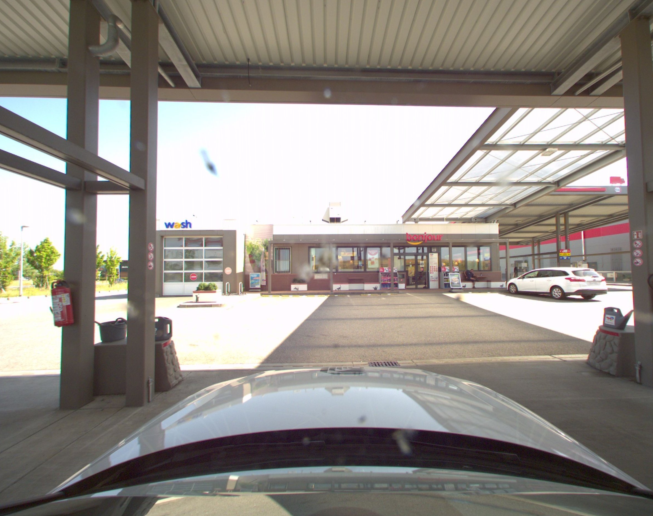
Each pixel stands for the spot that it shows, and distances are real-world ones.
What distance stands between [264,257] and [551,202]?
68.8ft

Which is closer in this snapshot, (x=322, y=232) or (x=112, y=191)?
(x=112, y=191)

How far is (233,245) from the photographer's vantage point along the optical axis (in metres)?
16.0

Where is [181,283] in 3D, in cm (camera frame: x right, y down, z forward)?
(-846, 148, 1615)

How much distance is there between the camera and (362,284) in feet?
57.5

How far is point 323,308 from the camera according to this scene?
34.3 ft

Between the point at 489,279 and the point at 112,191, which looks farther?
the point at 489,279

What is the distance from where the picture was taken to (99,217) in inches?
136

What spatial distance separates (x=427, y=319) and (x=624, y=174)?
5.37 metres

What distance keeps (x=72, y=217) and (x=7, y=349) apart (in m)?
4.75

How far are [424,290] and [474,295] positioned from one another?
338 centimetres

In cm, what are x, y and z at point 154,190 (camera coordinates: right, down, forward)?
(-206, -80, 334)

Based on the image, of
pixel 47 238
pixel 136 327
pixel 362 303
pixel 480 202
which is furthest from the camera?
pixel 47 238

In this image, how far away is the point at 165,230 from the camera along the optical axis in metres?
16.1

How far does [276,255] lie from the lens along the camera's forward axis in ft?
58.3

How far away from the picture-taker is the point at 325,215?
20.5m

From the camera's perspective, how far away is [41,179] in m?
2.88

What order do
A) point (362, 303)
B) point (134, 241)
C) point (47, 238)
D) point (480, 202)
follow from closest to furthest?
point (134, 241)
point (362, 303)
point (480, 202)
point (47, 238)

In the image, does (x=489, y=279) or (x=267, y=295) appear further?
(x=489, y=279)

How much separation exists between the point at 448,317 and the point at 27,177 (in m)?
9.03

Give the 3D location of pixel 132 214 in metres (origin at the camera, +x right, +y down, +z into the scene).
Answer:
(-2.26, -0.50, 3.26)

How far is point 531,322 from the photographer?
7.06 metres

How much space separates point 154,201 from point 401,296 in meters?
12.7
